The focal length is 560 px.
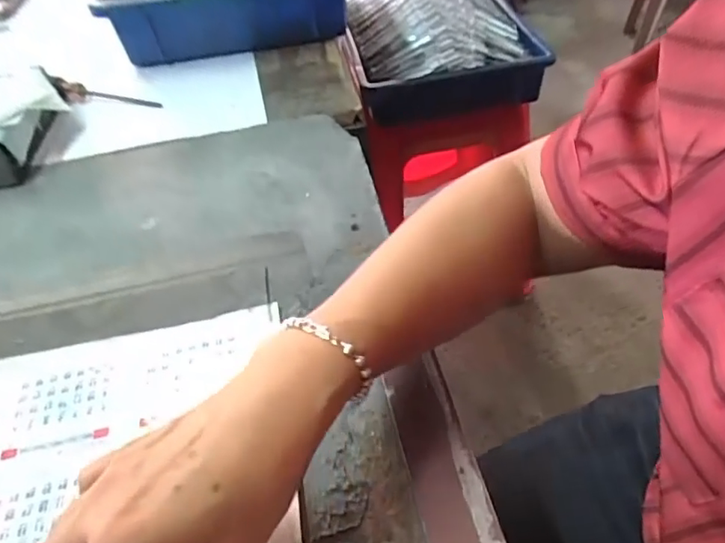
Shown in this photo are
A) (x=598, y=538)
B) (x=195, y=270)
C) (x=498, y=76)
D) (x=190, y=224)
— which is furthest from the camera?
(x=498, y=76)

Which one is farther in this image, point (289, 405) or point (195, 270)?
point (195, 270)

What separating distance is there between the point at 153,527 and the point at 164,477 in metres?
0.019

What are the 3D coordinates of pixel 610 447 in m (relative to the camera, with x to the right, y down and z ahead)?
(0.178, 0.127, 0.381)

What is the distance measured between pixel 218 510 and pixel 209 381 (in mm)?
161

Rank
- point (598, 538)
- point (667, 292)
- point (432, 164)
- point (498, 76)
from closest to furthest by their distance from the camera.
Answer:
point (667, 292) → point (598, 538) → point (498, 76) → point (432, 164)

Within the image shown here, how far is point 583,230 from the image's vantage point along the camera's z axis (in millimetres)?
301

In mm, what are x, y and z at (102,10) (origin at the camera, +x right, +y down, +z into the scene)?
(-287, -289, 696)

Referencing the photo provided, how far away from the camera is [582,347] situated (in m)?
1.143

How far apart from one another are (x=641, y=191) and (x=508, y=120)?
72.3 cm

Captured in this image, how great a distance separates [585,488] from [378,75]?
2.171 ft

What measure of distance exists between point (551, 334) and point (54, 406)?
0.981 m

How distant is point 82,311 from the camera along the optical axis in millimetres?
442

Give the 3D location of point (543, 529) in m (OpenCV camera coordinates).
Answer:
(0.127, 0.181, 0.371)

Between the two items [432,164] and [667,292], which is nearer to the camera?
[667,292]

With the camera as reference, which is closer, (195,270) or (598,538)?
(598,538)

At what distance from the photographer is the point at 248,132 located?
0.600 metres

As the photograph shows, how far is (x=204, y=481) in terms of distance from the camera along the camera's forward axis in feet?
0.723

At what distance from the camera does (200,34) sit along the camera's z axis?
0.727 metres

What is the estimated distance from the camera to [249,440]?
0.229 metres

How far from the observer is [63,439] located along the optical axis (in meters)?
0.361

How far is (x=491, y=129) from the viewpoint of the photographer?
95.1 centimetres

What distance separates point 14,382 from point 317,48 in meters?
0.514
